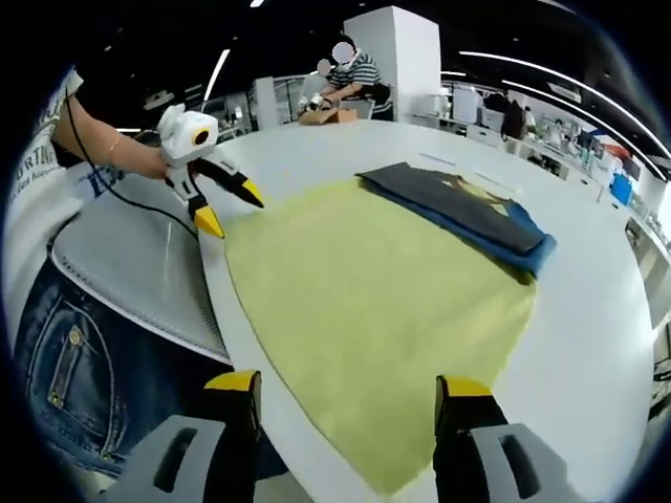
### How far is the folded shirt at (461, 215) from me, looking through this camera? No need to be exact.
27 cm.

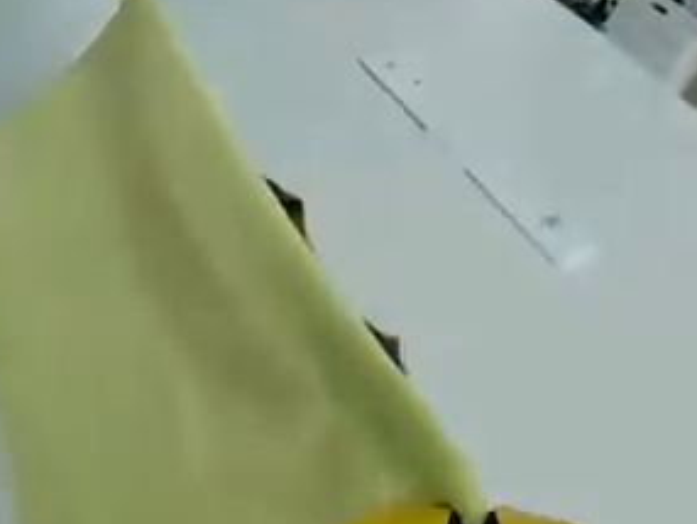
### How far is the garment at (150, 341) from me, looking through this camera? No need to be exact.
21 cm.

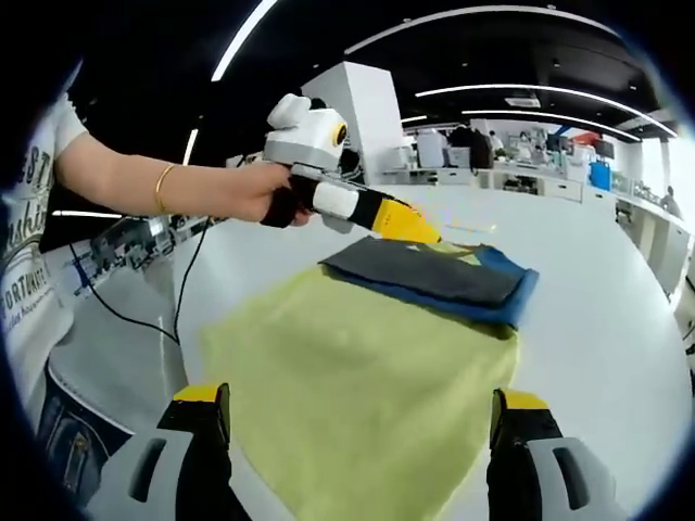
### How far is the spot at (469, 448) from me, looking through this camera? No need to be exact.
11 cm.

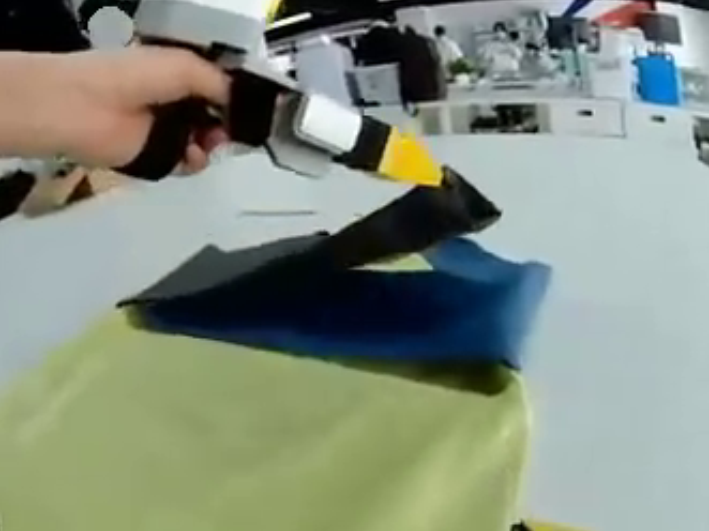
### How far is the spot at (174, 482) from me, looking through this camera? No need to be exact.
18 cm.

